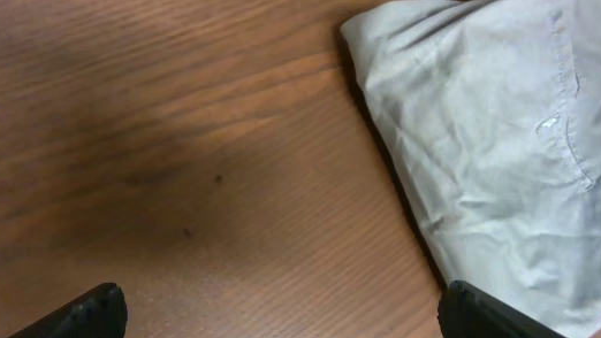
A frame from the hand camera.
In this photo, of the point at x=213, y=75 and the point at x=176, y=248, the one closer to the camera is the point at x=176, y=248.
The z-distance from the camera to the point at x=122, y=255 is 8 in.
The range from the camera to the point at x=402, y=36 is 10 in.
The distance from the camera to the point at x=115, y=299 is 4 in.
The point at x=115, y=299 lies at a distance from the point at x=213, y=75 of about 7 in.
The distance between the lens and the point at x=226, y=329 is 8 in.
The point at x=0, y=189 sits 8 in from the camera.
